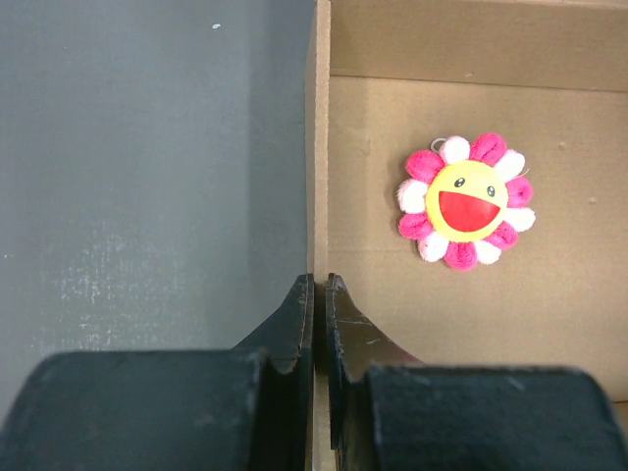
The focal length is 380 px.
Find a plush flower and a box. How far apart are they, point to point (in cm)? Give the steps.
Plush flower: pixel (465, 196), depth ≈ 18.2 cm
Box: pixel (406, 74), depth ≈ 19.4 cm
Difference in the image plane ≈ 6.9 cm
Depth difference = 19.4 - 18.2 = 1.2 cm
Straight-line distance = √(difference in the image plane² + depth difference²) = √(6.9² + 1.2²) = 7.0 cm
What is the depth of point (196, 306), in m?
0.19
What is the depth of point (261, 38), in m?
0.20
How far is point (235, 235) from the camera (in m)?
0.19
